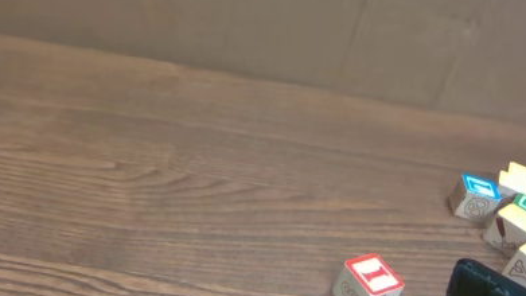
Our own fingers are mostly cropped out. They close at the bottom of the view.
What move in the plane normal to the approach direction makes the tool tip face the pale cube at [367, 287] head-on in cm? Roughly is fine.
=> 10 to the right and 14 down
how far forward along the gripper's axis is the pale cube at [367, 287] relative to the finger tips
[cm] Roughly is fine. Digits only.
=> 14
